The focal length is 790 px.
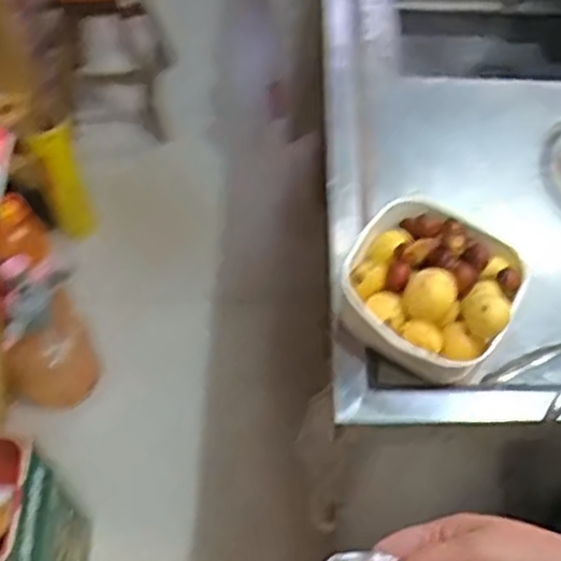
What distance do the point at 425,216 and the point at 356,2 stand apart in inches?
15.50

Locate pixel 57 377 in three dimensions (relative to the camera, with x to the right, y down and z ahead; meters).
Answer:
(-0.413, 0.185, 1.517)

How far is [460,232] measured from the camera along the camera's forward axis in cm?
77.2

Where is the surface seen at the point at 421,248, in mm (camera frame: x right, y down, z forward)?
(140, -31, 783)

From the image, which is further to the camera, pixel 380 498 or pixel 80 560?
pixel 80 560

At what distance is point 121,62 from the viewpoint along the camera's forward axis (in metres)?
1.866

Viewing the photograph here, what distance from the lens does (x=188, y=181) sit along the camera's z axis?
6.529ft

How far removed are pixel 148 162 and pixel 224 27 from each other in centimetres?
51.9

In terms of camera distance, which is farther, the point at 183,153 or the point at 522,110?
the point at 183,153

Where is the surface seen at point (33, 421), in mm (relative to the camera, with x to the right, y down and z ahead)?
(-445, 259, 1470)

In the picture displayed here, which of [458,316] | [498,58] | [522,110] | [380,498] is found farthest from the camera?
[498,58]

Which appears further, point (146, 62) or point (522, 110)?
point (146, 62)

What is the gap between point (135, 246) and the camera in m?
1.923

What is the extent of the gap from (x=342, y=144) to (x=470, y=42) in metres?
0.550

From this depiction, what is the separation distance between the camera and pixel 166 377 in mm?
1625

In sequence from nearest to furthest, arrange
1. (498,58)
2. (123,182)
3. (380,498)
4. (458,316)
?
(458,316), (380,498), (498,58), (123,182)

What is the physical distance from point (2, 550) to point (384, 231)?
672 mm

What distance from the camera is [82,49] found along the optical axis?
6.479 feet

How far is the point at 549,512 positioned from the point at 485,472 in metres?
0.105

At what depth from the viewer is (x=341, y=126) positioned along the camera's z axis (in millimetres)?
930

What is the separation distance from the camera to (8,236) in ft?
4.870

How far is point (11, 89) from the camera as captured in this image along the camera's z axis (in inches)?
68.54

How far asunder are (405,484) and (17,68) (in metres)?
1.203
